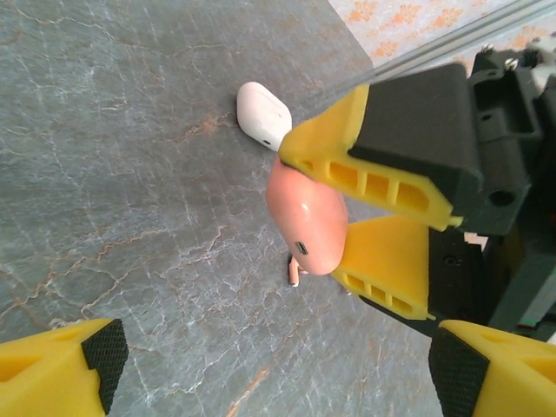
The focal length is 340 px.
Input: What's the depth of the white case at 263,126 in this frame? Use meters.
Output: 0.261 meters.
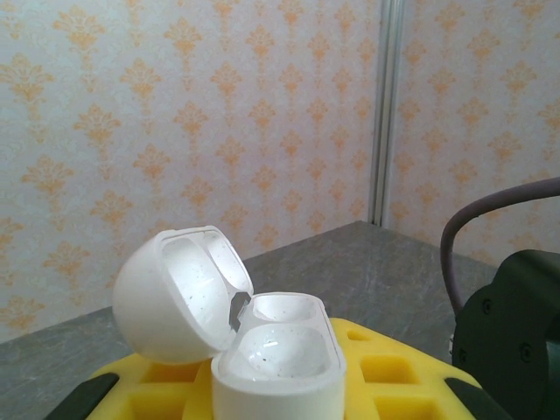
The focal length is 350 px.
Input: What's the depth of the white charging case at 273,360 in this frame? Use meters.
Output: 0.060 meters.
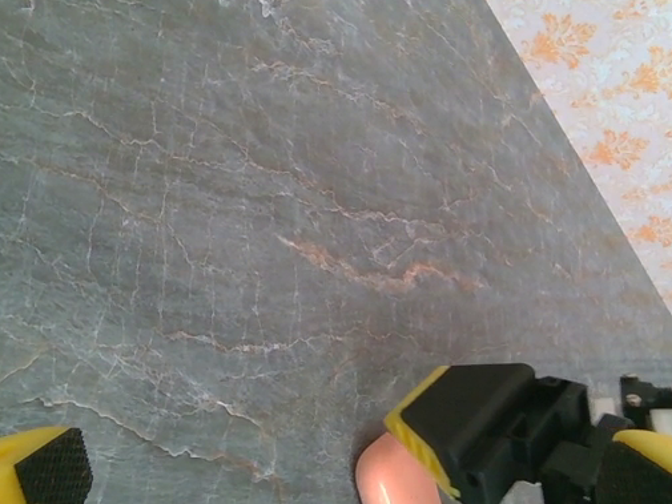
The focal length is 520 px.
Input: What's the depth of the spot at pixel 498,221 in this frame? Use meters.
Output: 0.400 meters.
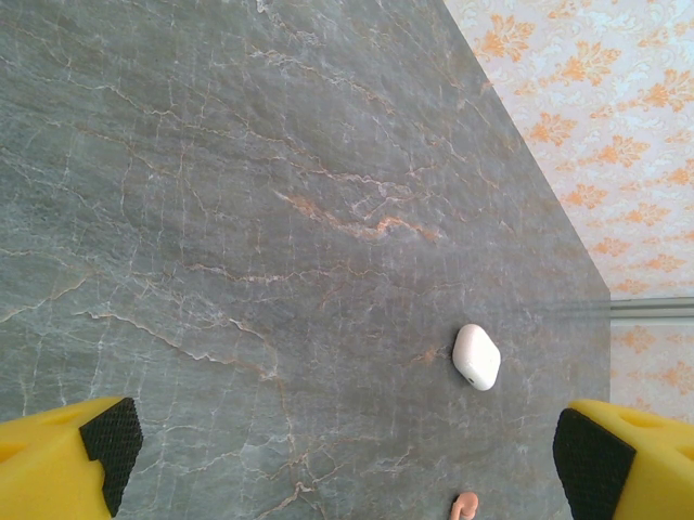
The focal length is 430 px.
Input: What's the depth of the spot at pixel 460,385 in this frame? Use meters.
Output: 0.374 meters.
